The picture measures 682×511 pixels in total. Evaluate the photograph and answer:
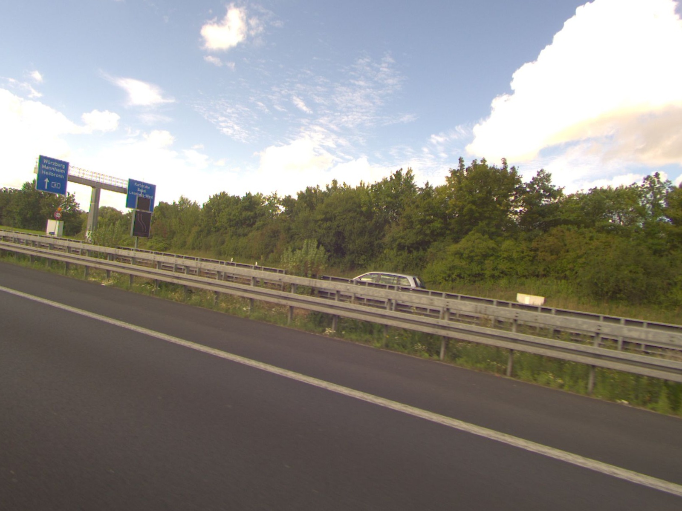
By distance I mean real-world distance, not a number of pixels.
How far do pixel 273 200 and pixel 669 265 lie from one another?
47.2 meters

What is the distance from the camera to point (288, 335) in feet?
28.5

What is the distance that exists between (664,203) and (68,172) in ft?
181

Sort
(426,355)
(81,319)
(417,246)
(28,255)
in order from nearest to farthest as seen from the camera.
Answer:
(81,319)
(426,355)
(28,255)
(417,246)

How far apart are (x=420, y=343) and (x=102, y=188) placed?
1955 inches

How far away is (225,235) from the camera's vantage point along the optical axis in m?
65.7

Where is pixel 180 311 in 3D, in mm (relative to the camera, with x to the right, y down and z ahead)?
(-3878, 1313, 9941)

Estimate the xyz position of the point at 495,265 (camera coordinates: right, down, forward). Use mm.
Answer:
(13013, 795, 36290)

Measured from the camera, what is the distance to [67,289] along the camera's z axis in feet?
36.3

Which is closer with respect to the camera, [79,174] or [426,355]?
[426,355]

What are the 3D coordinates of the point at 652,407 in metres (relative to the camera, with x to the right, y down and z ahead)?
(4.89, 2.31, 6.80)

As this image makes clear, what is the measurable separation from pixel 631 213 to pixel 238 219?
48.6 metres

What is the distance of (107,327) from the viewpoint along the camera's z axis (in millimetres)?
6940

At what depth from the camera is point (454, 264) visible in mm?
37021

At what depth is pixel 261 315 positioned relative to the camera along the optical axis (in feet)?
36.1

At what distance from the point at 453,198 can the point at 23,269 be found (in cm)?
3589

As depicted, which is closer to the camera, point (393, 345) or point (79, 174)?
point (393, 345)

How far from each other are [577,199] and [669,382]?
109ft

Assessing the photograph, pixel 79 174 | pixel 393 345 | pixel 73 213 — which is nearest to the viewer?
pixel 393 345

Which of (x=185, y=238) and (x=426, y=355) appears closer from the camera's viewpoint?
(x=426, y=355)

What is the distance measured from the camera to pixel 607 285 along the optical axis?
30062mm

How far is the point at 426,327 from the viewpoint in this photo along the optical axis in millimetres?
8791

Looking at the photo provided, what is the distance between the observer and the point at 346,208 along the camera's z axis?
153 feet
